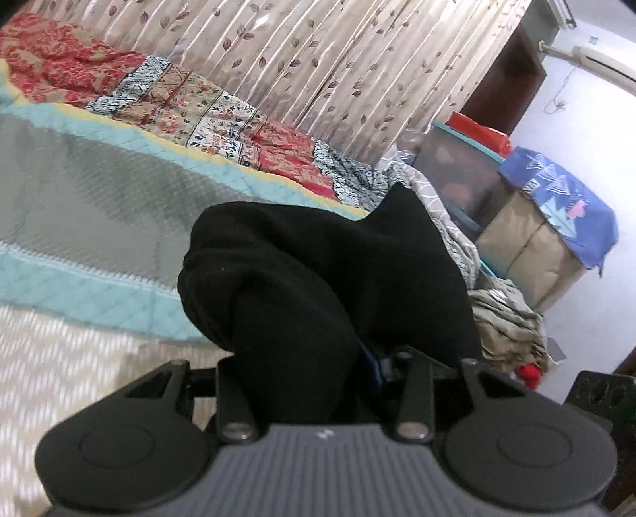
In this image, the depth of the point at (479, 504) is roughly 3.6 centimeters.
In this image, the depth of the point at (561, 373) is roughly 118.2 centimeters.
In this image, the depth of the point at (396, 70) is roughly 106.9 centimeters.
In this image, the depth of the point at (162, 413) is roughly 6.1 centimeters.
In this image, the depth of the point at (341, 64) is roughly 99.7 centimeters.
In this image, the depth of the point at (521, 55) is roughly 116.2 centimeters.
